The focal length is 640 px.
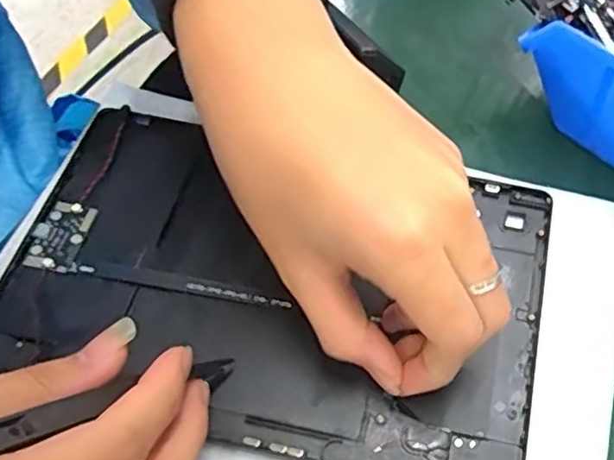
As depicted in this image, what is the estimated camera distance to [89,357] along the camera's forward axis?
22.7 centimetres

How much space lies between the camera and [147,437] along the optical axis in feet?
0.651

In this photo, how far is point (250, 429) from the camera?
25.8 centimetres

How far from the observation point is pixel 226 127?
0.791 feet

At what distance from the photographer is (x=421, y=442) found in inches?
9.93

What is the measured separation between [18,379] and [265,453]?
9.3 cm

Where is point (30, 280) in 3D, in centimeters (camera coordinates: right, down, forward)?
(-12.1, 2.5, 30.3)

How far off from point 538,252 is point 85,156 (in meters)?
0.229

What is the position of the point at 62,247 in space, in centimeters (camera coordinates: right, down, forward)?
(-11.0, 1.0, 31.2)

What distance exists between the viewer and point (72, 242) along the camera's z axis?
31.4 centimetres

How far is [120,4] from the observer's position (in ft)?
4.733

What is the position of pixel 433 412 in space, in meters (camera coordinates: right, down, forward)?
(0.054, 0.078, 0.261)

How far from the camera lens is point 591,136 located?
327mm

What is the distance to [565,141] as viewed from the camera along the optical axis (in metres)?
0.342

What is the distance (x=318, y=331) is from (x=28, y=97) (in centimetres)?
27.4
